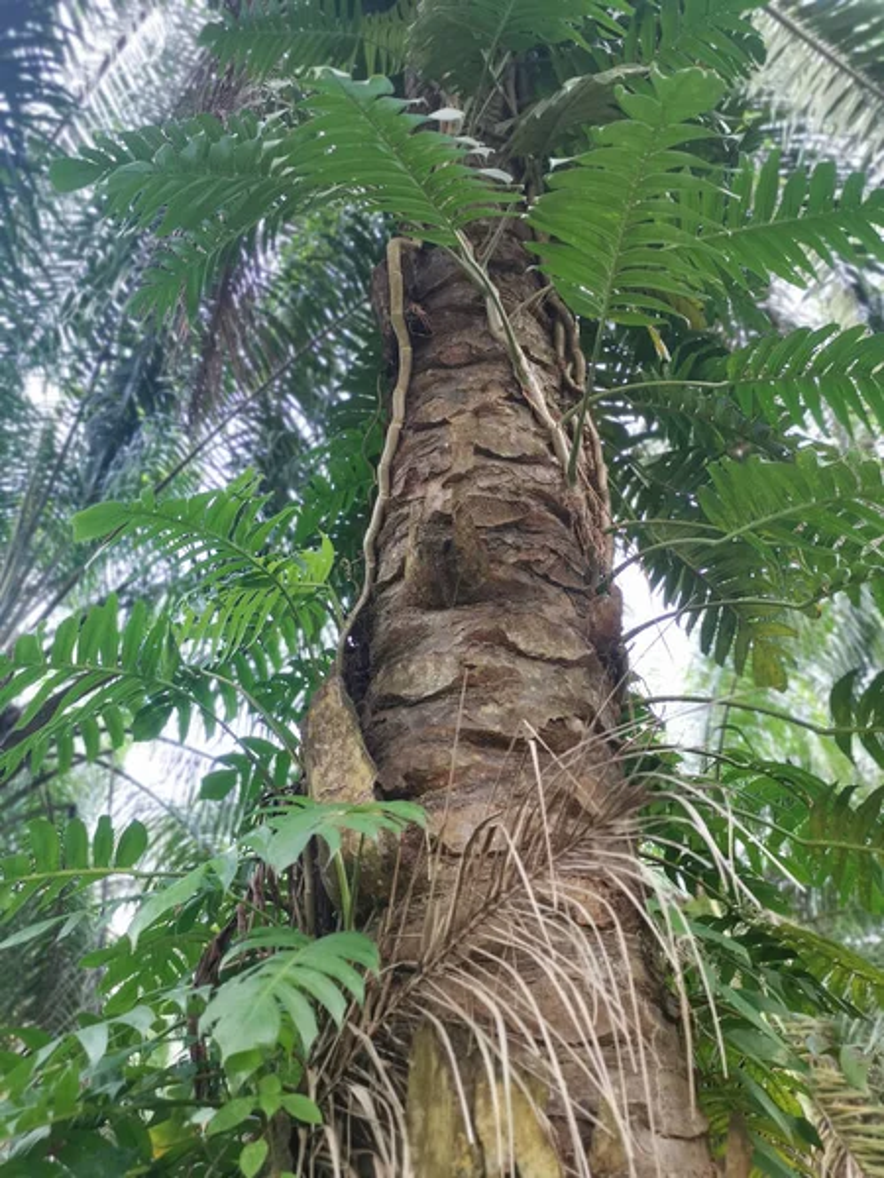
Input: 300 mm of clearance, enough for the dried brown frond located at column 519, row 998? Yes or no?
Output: no
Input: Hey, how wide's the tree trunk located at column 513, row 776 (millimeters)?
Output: 423 mm
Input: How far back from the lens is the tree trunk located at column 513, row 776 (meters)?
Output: 2.86 m
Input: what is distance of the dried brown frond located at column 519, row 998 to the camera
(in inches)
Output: 100 in
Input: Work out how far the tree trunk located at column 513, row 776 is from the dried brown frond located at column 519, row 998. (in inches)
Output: 17 in
